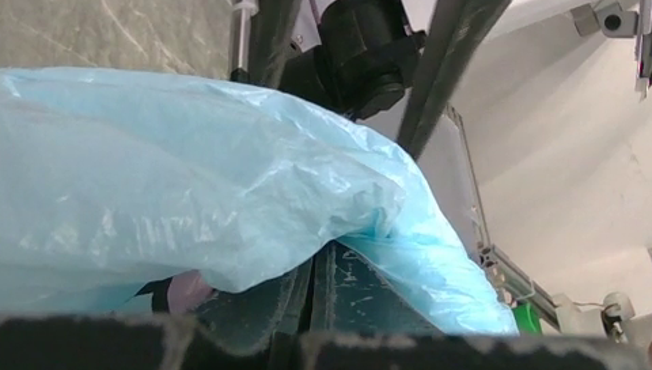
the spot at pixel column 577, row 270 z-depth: 206 centimetres
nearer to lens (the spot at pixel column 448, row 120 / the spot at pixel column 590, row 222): The spot at pixel column 448, row 120
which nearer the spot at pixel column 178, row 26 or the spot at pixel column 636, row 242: The spot at pixel column 178, row 26
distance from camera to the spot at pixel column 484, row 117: 133 centimetres
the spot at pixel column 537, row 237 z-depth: 187 centimetres
